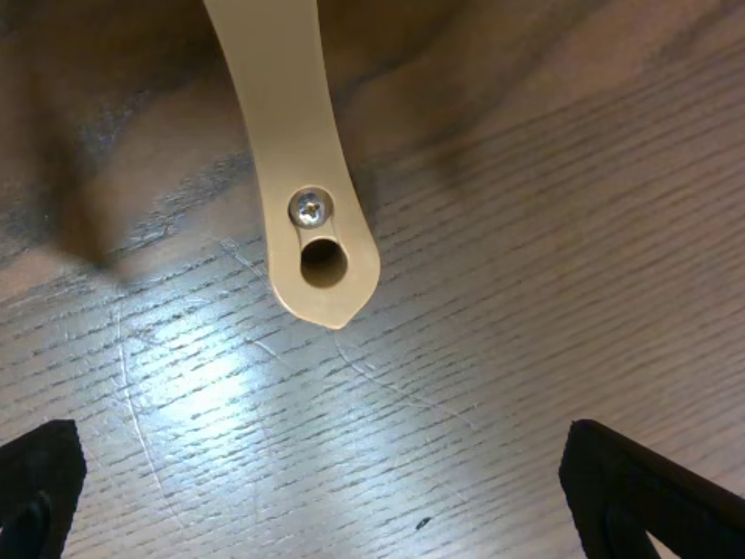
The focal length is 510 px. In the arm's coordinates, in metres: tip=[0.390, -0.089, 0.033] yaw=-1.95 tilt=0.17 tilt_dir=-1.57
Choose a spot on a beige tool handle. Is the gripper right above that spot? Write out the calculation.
Beige tool handle: pixel (325, 266)
Where the gripper would land: (292, 349)
Error right in the image: about 0.006 m
Error up in the image: about 0.028 m
Image right, in the arm's axes = (cos(yaw), sin(yaw)) = (cos(-1.95), sin(-1.95)) = (-0.370, -0.929)
Image up, in the arm's axes = (-sin(yaw), cos(yaw)) = (0.929, -0.370)
Move = error right * image right + error up * image up = 0.006 * (-0.370, -0.929) + 0.028 * (0.929, -0.370) = (0.024, -0.016) m
New position = tip + move = (0.390, -0.089) + (0.024, -0.016) = (0.414, -0.105) m
Distance to move = sqrt(0.024^2 + (-0.016)^2) = 0.029 m
Lined up (within 0.02 m)? 0.029 >= 0.02, so no
